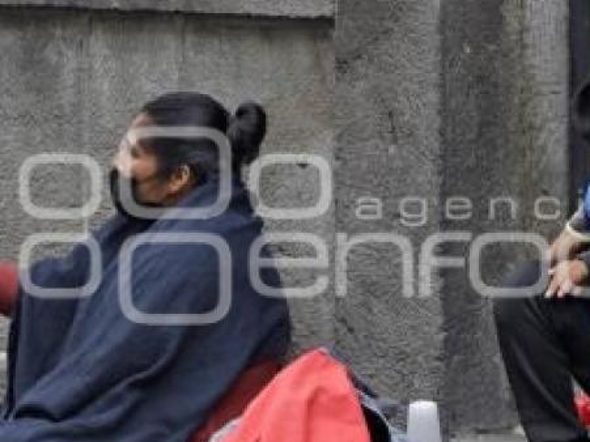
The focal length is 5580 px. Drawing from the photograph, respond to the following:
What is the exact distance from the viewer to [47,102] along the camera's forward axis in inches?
619

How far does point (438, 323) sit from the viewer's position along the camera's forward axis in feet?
48.0

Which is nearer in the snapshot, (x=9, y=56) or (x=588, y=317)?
(x=588, y=317)

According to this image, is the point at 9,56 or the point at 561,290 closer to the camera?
the point at 561,290

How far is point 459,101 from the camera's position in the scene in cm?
1457

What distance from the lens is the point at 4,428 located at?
14.0 metres

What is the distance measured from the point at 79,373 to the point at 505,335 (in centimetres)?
130

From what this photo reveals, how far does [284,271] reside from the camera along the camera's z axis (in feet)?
49.8

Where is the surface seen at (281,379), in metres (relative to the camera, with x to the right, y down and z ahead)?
(-0.03, 0.39, 13.59)

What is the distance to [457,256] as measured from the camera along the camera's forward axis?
14.6 metres

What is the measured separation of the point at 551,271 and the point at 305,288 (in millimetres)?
1929

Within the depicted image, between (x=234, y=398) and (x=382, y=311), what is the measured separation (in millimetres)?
715

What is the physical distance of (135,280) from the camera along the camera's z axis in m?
14.1

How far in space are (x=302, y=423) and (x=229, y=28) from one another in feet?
7.03

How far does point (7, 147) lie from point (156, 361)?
1999 millimetres

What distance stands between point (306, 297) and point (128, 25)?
960 mm

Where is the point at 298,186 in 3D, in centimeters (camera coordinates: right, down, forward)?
(1, -9, 1513)

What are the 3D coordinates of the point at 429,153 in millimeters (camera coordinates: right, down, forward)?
(351, -176, 14543)

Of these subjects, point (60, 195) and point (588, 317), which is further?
point (60, 195)

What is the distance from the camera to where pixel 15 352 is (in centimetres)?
1457

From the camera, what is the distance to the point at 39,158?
15.8 m
